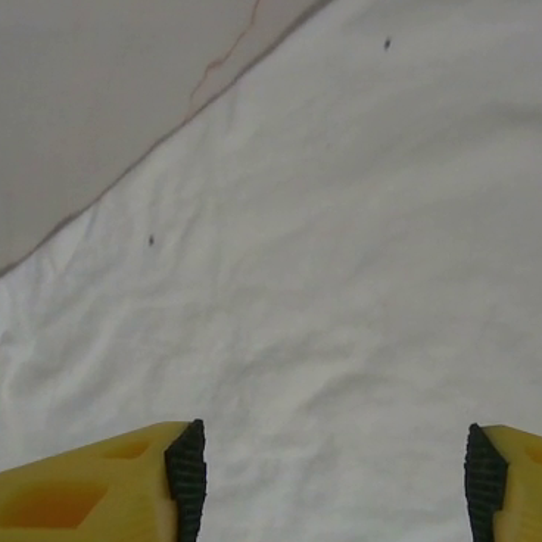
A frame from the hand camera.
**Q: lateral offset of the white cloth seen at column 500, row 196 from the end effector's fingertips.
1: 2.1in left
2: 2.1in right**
2

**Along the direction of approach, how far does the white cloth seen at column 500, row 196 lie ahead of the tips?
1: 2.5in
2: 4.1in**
2

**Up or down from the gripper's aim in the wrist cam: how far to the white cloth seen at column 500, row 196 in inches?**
0.1in up

